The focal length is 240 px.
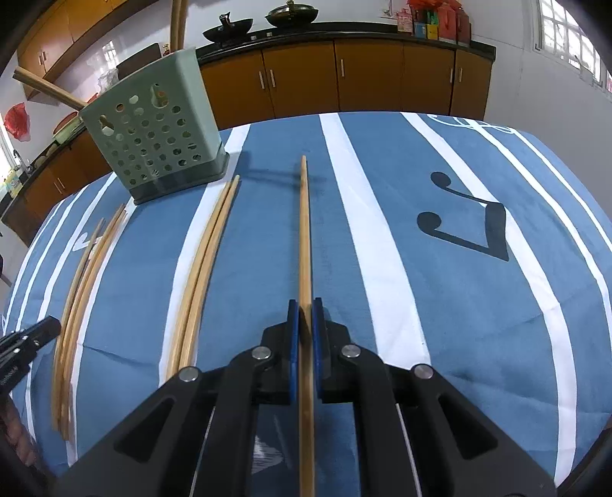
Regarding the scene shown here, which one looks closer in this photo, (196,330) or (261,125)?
(196,330)

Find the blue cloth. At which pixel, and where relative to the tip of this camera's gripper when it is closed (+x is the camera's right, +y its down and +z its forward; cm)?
(440, 297), offset (8.2, -0.7, -0.5)

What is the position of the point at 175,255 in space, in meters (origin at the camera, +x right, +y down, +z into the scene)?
(-0.105, 0.005, 0.171)

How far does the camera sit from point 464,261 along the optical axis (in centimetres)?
13.7

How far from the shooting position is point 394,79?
1.044 m

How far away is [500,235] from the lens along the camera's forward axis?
5.71 inches

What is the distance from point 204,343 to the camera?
0.408ft

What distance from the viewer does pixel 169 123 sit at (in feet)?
0.553

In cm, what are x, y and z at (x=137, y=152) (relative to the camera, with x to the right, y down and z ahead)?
(-17.4, -10.0, 18.3)

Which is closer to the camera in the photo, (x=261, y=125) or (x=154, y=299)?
(x=154, y=299)

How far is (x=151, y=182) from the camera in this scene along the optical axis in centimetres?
21.6

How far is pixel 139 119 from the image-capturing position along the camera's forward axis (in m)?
0.154

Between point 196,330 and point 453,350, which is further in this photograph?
point 196,330

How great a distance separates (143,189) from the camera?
0.721 feet

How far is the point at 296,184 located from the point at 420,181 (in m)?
0.116

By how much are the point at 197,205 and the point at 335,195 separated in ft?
0.428

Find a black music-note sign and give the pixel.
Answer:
(496,228)

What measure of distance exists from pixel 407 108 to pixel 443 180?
4.594ft

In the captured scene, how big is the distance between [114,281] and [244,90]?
4.154 ft
